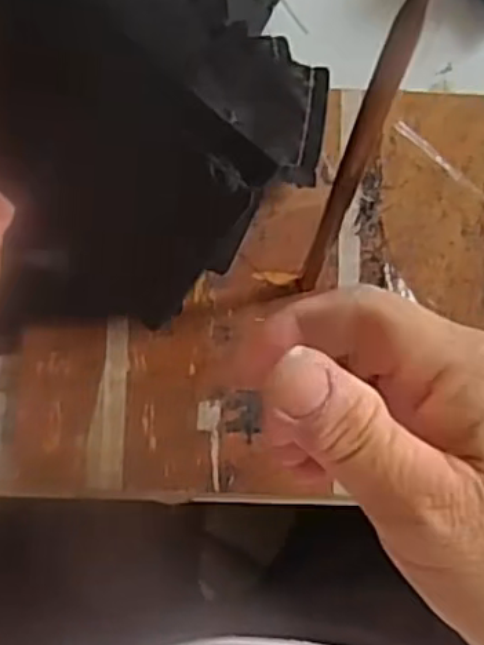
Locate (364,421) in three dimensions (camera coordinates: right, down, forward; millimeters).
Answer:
(29, 23, 190)

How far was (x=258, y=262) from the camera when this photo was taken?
34.6 cm

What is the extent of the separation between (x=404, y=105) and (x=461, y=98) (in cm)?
2.6

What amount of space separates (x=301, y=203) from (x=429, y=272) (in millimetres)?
64

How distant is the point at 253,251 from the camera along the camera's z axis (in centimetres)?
34.5

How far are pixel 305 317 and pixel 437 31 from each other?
217mm

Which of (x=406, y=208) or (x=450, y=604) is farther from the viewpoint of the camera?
(x=406, y=208)

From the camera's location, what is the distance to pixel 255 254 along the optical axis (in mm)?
345

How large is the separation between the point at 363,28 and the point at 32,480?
0.251 metres

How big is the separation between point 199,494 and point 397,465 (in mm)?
162

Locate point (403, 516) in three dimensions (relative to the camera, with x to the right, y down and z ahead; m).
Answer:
(0.038, 0.045, 0.190)

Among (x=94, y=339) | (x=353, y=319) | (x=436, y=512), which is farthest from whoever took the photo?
(x=94, y=339)

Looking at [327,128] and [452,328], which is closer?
[452,328]

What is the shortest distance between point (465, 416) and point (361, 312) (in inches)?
1.52

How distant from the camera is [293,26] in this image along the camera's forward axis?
370mm

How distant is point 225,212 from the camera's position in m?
0.334

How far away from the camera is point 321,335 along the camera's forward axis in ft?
0.711

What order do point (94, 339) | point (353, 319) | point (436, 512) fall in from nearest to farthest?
1. point (436, 512)
2. point (353, 319)
3. point (94, 339)

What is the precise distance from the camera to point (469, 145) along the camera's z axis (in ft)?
1.153

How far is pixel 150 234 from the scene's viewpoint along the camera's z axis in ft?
1.111

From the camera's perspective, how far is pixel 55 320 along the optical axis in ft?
1.121

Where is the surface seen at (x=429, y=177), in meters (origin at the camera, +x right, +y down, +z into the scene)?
(0.083, -0.064, 0.349)
